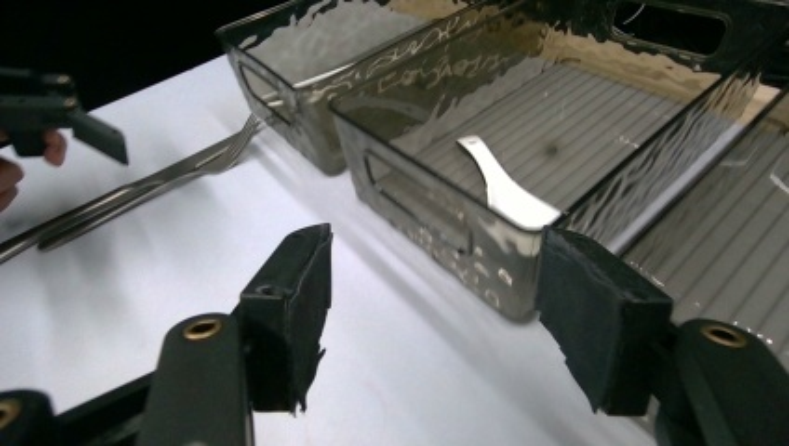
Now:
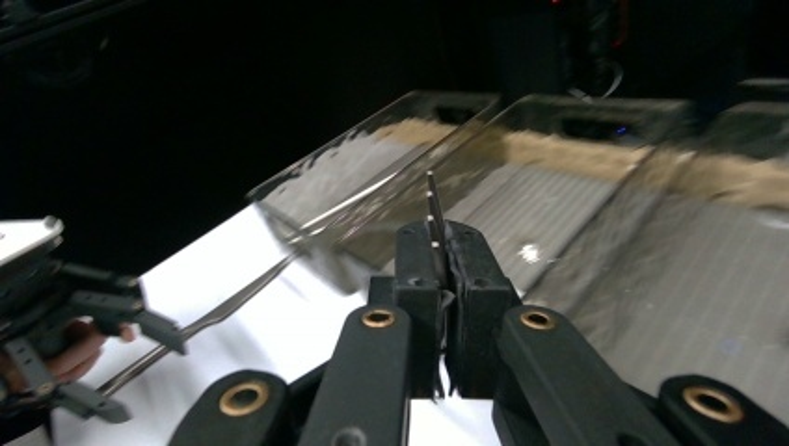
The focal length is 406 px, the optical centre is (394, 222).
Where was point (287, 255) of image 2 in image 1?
[260, 120]
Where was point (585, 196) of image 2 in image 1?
[629, 107]
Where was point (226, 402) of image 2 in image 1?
on the gripper
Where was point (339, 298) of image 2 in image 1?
[319, 179]
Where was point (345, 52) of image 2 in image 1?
out of view
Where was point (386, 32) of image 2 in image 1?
out of view
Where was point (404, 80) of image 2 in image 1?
out of view
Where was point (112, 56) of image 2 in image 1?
out of view
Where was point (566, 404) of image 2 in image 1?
on the gripper
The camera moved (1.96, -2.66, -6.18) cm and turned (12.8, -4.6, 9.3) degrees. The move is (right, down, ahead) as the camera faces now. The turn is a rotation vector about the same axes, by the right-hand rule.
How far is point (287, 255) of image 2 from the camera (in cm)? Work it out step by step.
Same point in image 1: (260, 120)
Lens distortion: small
Without the rotation = (260, 120) rotated by (-12.8, 4.6, -9.3) degrees = (291, 233)
Shift in y = 233 - 255 = -22 px
Pixels from centre = 233 - 222 = 11 px
Depth = (focal length * move down - pixels from centre * move ahead) / shift = (406 * (-2.66) - 11 * (-6.18)) / (-22) = (-1079.96 - (-67.98)) / (-22) = -1011.98 / (-22) = 46.0 cm
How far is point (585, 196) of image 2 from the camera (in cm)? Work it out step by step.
Same point in image 1: (629, 107)
Lens distortion: small
Without the rotation = (629, 107) rotated by (-12.8, 4.6, -9.3) degrees = (647, 159)
Shift in x = 647 - 585 = 62 px
Pixels from centre = 647 - 394 = 253 px
Depth = (focal length * move right - pixels from centre * move ahead) / shift = (406 * 1.96 - 253 * (-6.18)) / 62 = (795.76 - (-1563.54)) / 62 = 2359.3 / 62 = 38.1 cm
